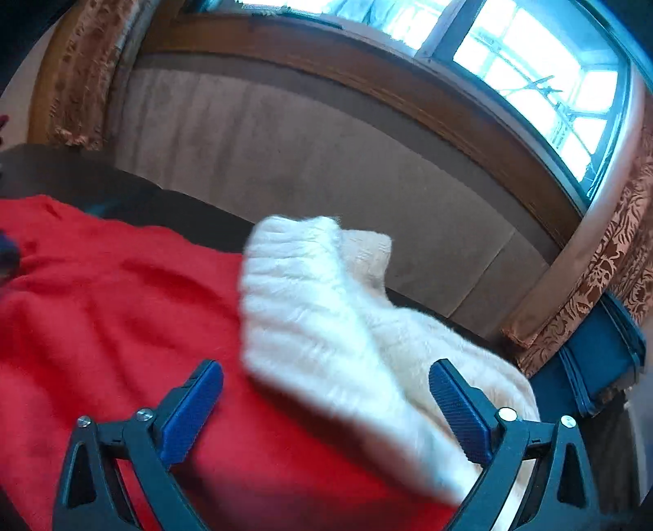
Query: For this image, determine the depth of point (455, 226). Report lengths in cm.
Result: 53
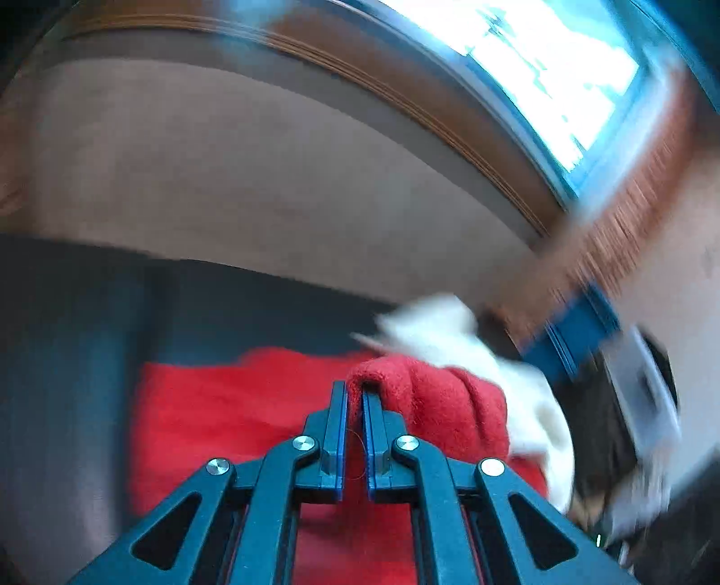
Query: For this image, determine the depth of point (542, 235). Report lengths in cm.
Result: 74
